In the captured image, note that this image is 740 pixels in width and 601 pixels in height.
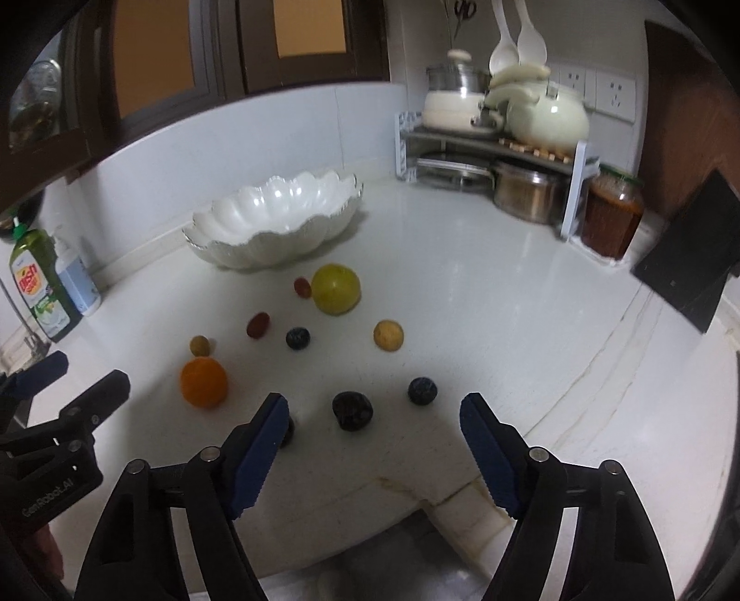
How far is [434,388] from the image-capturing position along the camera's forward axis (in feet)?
0.667

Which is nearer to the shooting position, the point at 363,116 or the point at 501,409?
the point at 501,409

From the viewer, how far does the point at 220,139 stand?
40.6 cm

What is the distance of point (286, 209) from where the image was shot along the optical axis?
0.487 m

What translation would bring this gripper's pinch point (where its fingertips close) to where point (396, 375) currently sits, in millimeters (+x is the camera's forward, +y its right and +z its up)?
(99, 17, -10)

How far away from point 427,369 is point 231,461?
18.4 cm

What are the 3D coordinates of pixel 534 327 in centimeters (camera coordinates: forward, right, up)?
(25.4, 16.1, -0.9)

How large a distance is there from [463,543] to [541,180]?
19.14 inches

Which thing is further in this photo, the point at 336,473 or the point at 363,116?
the point at 363,116

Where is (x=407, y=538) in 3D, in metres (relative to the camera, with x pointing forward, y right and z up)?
(0.136, 0.020, -0.136)

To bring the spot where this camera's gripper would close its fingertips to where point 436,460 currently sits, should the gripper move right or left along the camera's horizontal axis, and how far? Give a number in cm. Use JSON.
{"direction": "right", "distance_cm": 4.1}

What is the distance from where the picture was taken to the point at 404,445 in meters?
0.183

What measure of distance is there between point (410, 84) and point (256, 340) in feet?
2.185

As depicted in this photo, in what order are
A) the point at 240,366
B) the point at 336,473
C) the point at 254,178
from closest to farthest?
the point at 336,473 < the point at 240,366 < the point at 254,178

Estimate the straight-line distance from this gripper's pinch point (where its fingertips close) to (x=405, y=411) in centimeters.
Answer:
8.4

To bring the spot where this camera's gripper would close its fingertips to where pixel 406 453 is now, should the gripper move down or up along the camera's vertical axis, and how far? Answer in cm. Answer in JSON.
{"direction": "down", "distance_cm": 5.6}

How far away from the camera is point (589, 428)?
167 millimetres

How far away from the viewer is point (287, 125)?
1.507ft

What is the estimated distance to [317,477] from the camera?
0.553 ft

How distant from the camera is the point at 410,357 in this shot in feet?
0.792

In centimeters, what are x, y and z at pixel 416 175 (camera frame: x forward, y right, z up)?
(61.7, 10.0, 34.1)

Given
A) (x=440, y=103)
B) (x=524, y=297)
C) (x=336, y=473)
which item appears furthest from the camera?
(x=440, y=103)

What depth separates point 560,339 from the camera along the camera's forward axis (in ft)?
0.782

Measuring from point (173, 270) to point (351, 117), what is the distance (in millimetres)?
479

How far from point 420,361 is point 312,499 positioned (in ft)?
0.458

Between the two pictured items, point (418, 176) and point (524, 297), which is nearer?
point (524, 297)

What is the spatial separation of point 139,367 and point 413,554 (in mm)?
331
